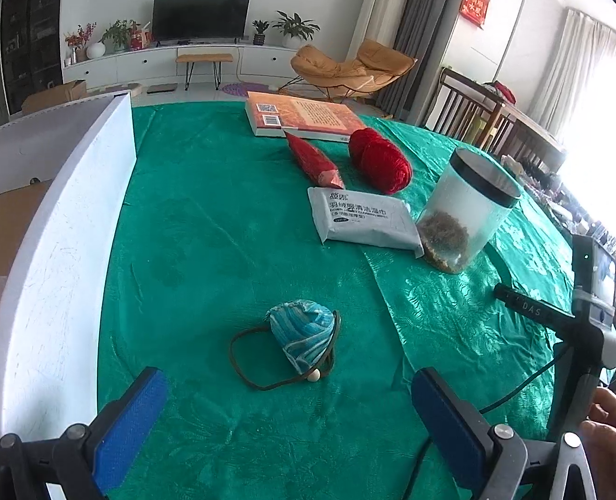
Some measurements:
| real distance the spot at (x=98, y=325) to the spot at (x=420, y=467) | 0.255 m |
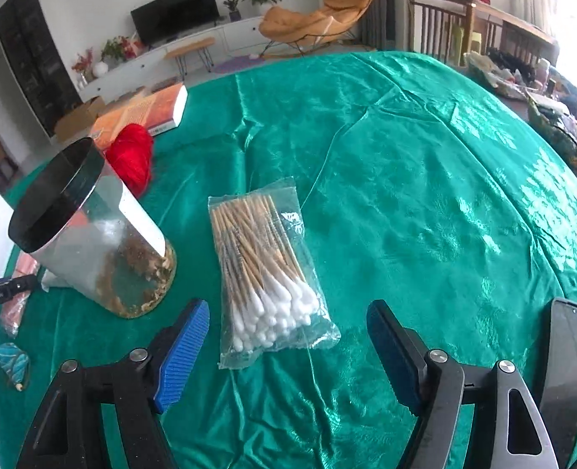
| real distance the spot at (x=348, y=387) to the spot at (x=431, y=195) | 0.161 m |
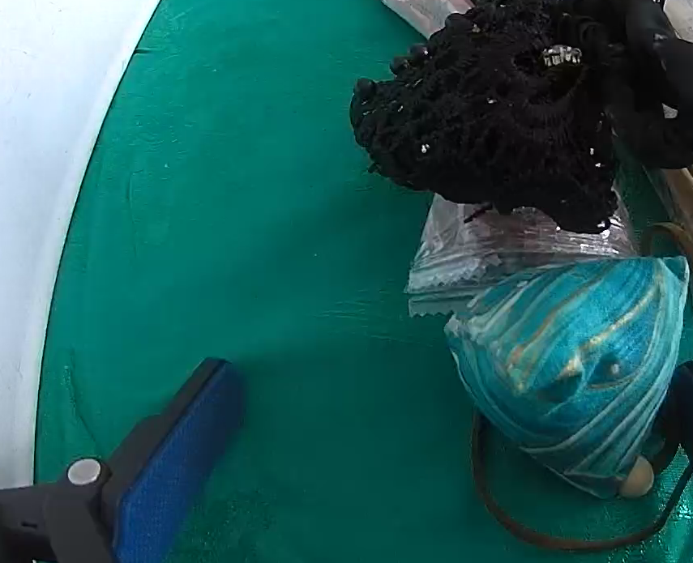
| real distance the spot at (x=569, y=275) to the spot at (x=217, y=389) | 0.077 m |
